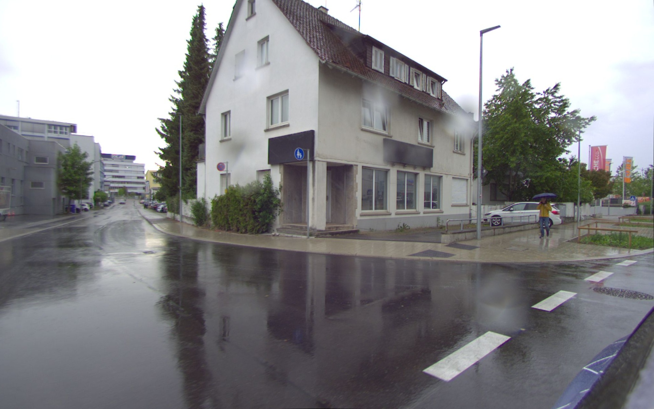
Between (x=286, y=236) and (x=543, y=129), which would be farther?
(x=543, y=129)

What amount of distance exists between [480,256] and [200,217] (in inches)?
588

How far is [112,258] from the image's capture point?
29.9 feet

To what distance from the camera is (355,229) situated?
13947 mm

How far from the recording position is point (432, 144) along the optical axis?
61.7 ft

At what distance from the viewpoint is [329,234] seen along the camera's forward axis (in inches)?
505

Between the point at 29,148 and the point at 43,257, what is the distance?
49100mm

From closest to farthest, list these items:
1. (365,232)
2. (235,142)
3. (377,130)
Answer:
(365,232), (377,130), (235,142)

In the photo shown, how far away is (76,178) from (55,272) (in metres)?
51.6

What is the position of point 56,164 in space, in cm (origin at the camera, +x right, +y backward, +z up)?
(-3798, -4825, 490)

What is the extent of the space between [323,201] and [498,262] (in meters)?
6.38

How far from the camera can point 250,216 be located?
14.7 metres

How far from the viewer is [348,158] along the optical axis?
14.0 meters

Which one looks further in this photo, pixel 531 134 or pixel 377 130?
pixel 531 134

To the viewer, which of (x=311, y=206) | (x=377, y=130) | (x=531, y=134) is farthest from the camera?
(x=531, y=134)

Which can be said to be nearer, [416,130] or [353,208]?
[353,208]

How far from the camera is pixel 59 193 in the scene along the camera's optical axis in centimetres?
4880

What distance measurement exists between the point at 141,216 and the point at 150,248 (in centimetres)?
3674

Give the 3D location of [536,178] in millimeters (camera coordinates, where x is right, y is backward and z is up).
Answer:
(15996, -25300, 1584)

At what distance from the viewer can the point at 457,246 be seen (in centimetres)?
1106

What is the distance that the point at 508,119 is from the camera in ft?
86.1

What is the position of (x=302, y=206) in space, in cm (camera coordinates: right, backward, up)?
(-89, -1499, -25)

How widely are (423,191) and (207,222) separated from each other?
11953mm
